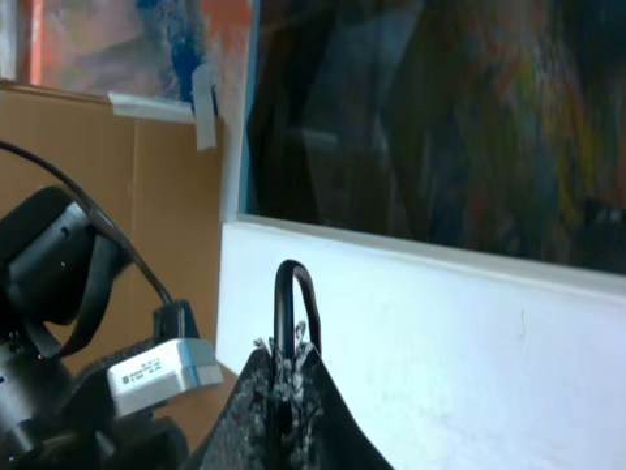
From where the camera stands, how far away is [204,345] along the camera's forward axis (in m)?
0.21

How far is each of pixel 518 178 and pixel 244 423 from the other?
25.93 inches

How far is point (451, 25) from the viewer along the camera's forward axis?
28.19 inches

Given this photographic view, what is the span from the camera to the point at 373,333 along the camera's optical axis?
69.9 cm

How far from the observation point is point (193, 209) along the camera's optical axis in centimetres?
100.9

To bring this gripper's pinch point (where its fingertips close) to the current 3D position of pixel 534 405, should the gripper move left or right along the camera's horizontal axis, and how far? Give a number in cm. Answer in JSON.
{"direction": "right", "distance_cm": 26.7}

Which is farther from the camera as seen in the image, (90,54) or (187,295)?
(187,295)

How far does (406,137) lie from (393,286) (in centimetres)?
27.6

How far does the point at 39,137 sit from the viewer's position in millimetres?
789

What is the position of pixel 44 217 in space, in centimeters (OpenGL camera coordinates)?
(-14.9, 1.0, -22.3)

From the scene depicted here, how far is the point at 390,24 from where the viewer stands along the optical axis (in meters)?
0.81

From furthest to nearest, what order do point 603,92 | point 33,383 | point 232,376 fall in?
point 232,376 → point 603,92 → point 33,383

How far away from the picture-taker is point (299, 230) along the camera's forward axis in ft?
2.85

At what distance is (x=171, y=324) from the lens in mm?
225

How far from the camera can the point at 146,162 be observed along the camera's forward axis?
926 mm

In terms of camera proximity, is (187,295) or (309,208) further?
(187,295)

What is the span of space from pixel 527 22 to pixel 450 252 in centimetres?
34.9

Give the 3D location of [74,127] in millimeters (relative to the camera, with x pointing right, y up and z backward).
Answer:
(-489, 221, -826)

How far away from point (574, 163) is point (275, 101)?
2.246ft

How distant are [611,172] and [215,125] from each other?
785mm

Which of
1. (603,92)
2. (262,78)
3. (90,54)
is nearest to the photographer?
(603,92)

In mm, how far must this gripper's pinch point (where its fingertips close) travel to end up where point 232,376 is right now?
958

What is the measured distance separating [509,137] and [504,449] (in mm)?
425

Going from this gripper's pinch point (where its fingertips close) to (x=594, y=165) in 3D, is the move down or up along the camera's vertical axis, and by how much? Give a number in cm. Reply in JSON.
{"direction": "up", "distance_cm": 12.4}

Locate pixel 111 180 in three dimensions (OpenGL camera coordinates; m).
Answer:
(-0.438, 0.118, -0.882)

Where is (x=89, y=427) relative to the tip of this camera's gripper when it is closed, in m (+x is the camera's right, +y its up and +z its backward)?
(-0.103, -0.061, -0.106)
